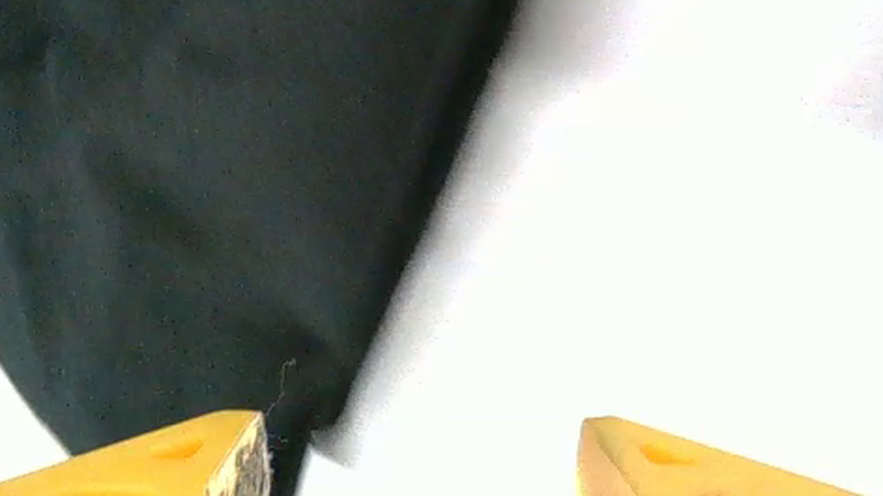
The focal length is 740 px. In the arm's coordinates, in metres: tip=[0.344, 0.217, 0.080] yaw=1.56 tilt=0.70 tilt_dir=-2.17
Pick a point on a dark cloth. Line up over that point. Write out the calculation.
Dark cloth: pixel (163, 96)
Going straight down, the gripper lands at: (608, 327)
Error right in the image ≈ -0.111 m
Error up in the image ≈ 0.047 m
Image right, in the arm's axes = (cos(yaw), sin(yaw)) = (cos(1.56), sin(1.56)) = (0.011, 1.000)
Image up, in the arm's axes = (-sin(yaw), cos(yaw)) = (-1.000, 0.011)
Move = error right × image right + error up × image up = -0.111 × (0.011, 1.000) + 0.047 × (-1.000, 0.011) = (-0.048, -0.110) m
New position = tip + move = (0.344, 0.217) + (-0.048, -0.110) = (0.296, 0.107) m
Distance to move = √((-0.048)² + (-0.110)²) = 0.120 m
Lined up before the move (within 0.02 m)? 0.120 ≥ 0.02, so no
